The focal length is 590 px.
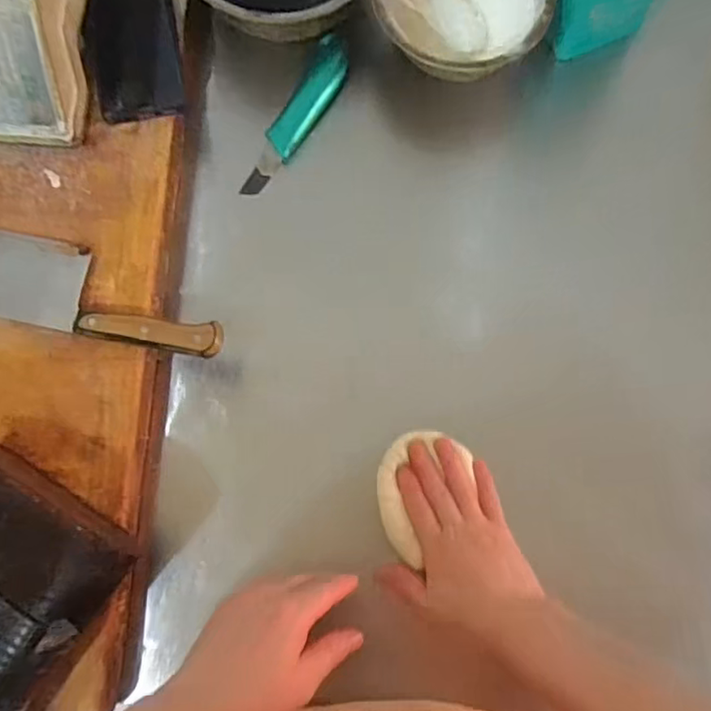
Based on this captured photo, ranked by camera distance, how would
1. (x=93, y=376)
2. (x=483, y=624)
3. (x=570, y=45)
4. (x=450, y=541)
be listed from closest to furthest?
(x=483, y=624), (x=450, y=541), (x=93, y=376), (x=570, y=45)

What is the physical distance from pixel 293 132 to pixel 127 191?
160mm

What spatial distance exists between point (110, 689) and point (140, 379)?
0.830 feet

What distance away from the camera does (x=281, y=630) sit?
13.87 inches

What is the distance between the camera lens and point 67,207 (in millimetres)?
557

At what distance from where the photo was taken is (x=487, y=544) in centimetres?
46.5

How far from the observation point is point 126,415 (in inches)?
19.81

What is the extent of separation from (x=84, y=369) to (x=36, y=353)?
0.043 m

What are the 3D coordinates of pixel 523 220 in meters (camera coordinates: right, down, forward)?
(0.236, -0.181, 0.841)

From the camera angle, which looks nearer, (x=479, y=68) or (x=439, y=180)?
(x=479, y=68)

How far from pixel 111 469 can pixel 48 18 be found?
350mm

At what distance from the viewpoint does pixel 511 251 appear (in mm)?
847

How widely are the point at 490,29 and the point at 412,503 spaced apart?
18.28 inches

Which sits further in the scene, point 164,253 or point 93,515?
point 164,253

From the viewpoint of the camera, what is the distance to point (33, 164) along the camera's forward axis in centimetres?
57.4

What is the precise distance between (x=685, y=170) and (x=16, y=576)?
84.5cm

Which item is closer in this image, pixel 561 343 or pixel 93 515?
pixel 93 515

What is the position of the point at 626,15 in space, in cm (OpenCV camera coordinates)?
(25.6, -31.1, 58.7)

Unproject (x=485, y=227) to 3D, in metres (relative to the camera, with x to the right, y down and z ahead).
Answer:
(0.186, -0.174, 0.854)

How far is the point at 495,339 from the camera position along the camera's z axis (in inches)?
33.79

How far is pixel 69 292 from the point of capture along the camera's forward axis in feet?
1.726

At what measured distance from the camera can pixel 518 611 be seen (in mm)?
427

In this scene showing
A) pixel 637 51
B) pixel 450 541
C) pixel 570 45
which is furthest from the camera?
pixel 637 51
